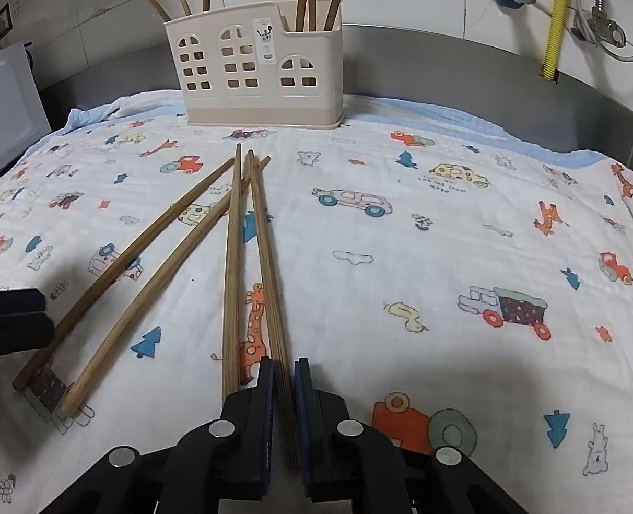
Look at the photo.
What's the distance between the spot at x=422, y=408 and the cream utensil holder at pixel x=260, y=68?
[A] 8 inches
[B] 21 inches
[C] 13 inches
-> [C]
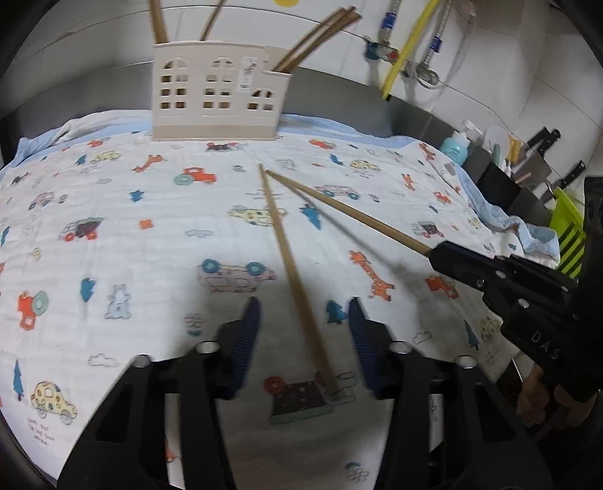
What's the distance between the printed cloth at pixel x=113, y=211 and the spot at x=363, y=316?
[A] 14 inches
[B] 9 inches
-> [B]
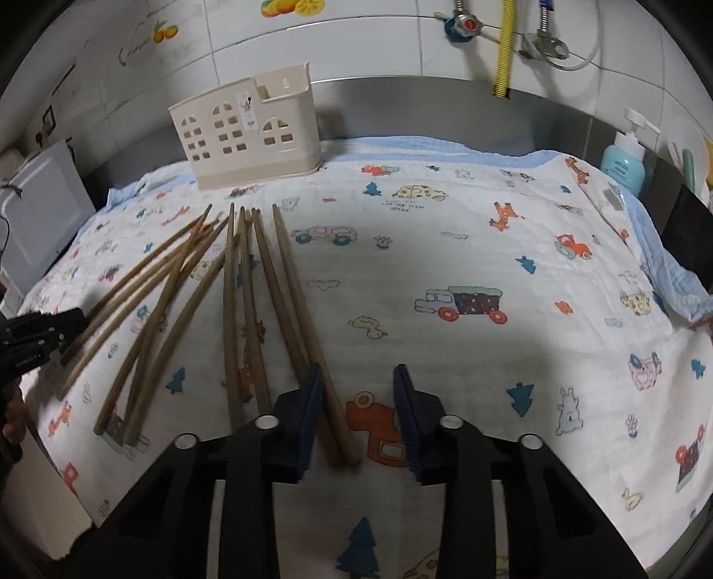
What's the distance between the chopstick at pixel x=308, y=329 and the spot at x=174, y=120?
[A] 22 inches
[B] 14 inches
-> [B]
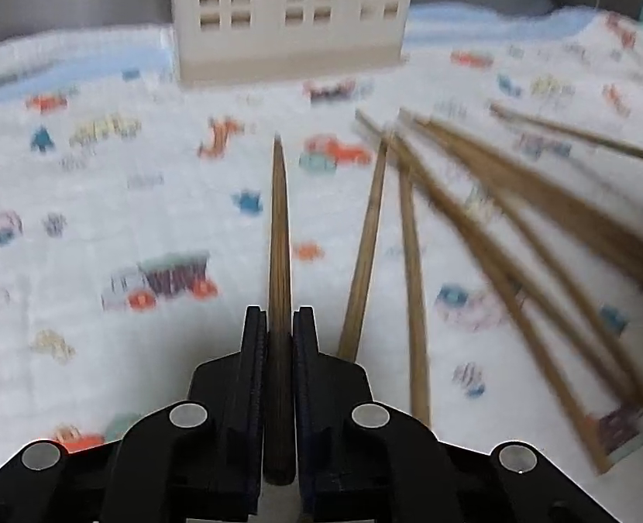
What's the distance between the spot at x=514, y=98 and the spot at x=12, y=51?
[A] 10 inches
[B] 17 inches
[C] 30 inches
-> [B]
